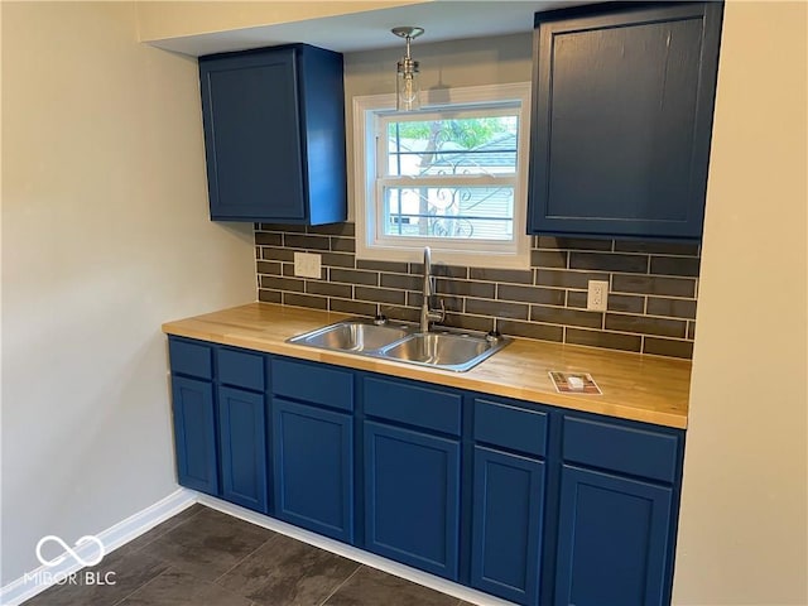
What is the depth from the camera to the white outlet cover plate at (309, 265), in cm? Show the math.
Opposite edges: (293, 265), (321, 265)
Physical span across the line of sight: about 14.0 cm
Apparent span = 321 - 293 = 28 px
Focal length: about 610 px
Depth = focal length * physical span / apparent span = 610 * 14.0 / 28 = 305.0 cm
